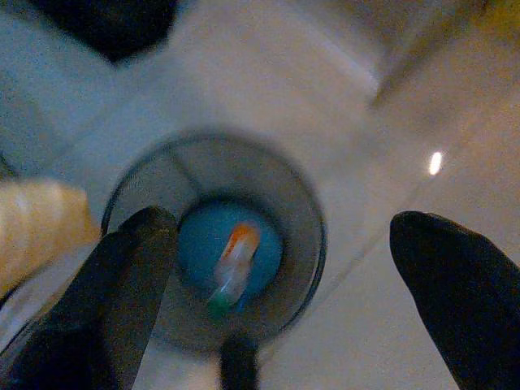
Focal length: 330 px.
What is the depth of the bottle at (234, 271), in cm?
57.0
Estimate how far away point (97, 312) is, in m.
0.06
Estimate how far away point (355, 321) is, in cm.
57.6
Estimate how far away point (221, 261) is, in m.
0.56
